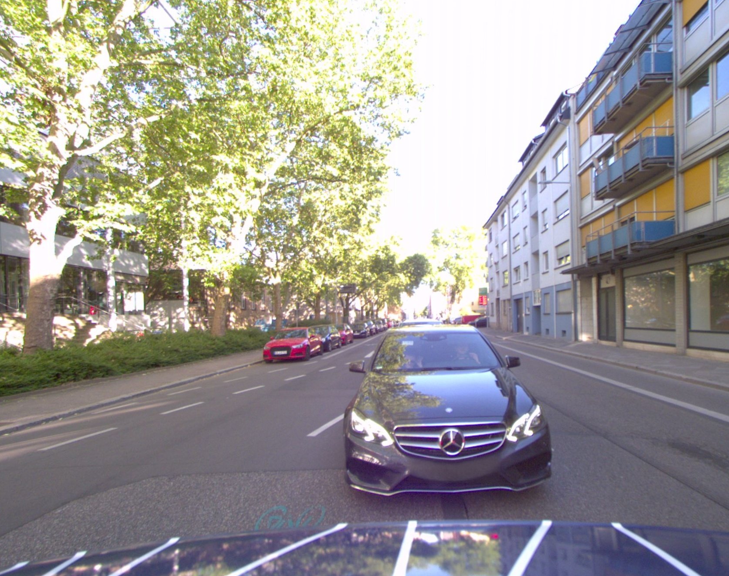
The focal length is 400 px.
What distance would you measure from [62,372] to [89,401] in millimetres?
1474

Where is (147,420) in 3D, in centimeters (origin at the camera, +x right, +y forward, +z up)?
(-396, 778, -250)

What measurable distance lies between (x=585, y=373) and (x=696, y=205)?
6.37 m

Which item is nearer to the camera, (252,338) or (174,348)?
(174,348)

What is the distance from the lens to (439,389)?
4.05m

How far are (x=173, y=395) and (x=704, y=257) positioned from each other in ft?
51.1

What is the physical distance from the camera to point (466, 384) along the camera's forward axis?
13.8 ft

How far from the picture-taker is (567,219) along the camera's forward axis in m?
21.6

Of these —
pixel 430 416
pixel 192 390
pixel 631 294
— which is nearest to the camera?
pixel 430 416

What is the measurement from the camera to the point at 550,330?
2447 cm

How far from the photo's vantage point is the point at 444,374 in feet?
16.9

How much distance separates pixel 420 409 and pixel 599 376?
29.5ft

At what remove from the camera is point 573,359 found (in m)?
14.6

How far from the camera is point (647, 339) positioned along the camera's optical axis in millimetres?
13744

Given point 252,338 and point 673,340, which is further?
point 252,338

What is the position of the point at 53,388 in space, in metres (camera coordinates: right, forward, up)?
(-7.34, 10.42, -2.47)

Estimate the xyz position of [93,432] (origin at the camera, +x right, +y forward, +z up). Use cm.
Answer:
(-447, 715, -248)

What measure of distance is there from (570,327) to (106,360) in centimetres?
2103

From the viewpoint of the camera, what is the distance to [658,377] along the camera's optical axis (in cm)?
939

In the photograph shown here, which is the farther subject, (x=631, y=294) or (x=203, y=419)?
(x=631, y=294)

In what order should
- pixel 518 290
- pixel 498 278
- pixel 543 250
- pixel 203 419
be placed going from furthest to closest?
pixel 498 278
pixel 518 290
pixel 543 250
pixel 203 419

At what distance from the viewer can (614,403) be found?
698 cm

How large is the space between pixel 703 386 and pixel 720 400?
3.83 ft
